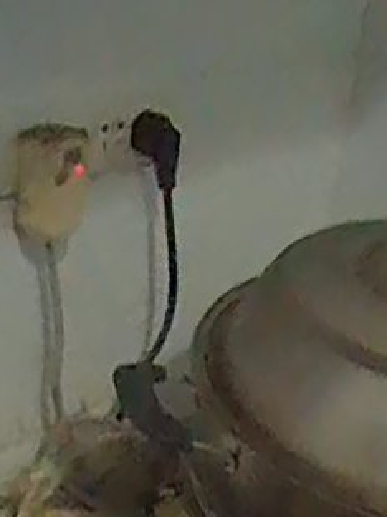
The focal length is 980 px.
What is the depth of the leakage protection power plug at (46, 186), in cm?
73.2
